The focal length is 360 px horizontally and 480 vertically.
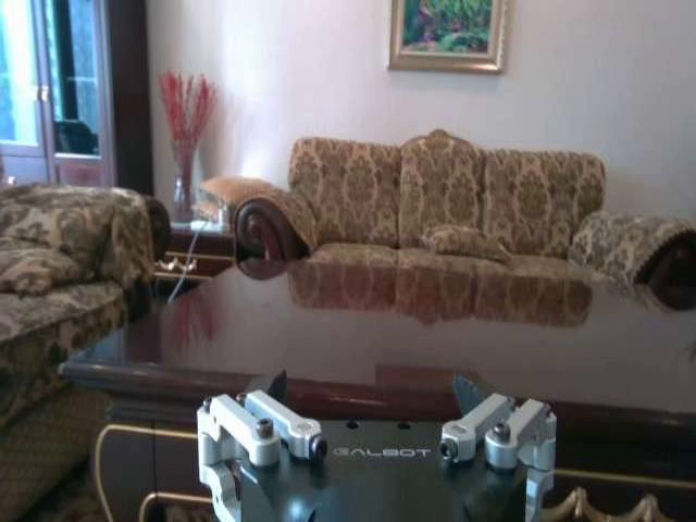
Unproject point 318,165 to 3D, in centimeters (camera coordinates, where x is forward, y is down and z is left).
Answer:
(233.4, -48.4, 22.3)

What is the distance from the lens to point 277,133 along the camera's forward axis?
2.64 m

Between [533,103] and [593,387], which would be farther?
[533,103]

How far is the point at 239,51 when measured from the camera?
2.59 m

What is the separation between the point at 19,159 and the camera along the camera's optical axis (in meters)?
2.36

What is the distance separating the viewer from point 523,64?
245.5 cm

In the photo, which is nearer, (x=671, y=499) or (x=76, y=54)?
(x=671, y=499)

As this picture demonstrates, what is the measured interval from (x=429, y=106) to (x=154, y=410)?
235.5cm

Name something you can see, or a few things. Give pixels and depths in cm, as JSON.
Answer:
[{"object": "tabletop", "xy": [435, 336], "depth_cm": 78.7}]

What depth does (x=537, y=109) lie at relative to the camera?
8.146 ft

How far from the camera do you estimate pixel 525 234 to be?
2216mm

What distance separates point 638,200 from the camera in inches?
98.25

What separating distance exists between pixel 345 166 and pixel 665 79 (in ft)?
7.28

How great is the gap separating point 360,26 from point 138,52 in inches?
62.30

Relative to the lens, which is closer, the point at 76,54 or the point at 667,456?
the point at 667,456

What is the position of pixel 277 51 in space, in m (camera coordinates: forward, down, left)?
(2.568, -1.157, 0.538)

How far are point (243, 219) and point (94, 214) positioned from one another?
0.65 metres

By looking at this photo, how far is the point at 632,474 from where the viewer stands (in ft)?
1.98
